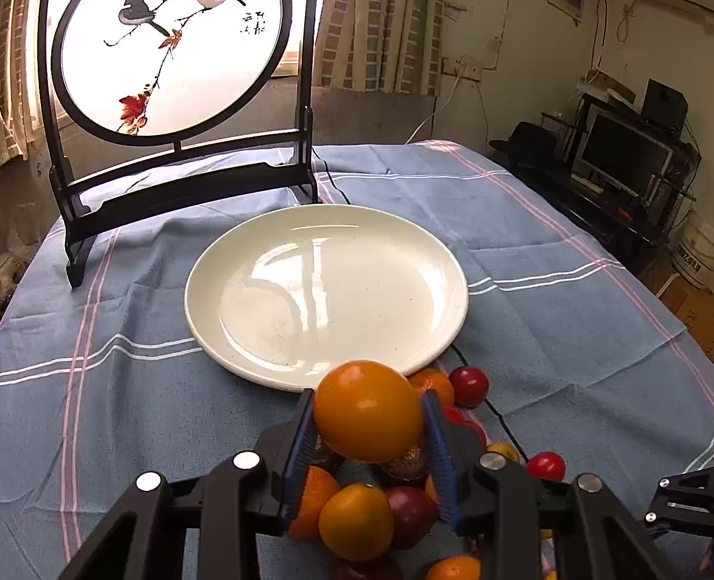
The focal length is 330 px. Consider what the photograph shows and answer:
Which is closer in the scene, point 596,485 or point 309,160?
point 596,485

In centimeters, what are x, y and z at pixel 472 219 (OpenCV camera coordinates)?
(17.3, -10.8, 47.1)

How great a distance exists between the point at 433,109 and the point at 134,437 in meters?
1.305

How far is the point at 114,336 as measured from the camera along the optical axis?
0.763ft

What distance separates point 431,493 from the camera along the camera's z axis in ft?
0.527

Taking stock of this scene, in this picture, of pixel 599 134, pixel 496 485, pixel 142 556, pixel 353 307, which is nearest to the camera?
pixel 142 556

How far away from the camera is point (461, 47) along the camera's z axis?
3.209ft

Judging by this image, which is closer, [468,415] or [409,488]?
[409,488]

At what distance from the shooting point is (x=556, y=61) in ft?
3.436

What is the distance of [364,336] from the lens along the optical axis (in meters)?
0.273

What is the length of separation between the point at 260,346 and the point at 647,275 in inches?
49.56

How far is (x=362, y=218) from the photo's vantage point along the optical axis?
0.385m

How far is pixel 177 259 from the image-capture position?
34.5 centimetres

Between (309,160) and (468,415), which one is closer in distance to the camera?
(468,415)

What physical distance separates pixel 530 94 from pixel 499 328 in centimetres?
142.1

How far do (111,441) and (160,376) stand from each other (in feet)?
0.235

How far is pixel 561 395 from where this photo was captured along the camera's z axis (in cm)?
23.4

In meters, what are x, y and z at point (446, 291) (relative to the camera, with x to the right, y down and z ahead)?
(0.083, 0.001, 0.299)

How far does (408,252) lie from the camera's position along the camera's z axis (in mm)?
356

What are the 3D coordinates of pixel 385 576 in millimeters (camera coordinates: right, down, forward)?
(13, 139, 117)

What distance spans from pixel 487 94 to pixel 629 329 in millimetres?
1222

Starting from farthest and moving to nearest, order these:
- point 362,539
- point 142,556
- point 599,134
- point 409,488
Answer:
point 599,134 → point 409,488 → point 362,539 → point 142,556

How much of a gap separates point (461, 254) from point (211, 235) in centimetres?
31.2
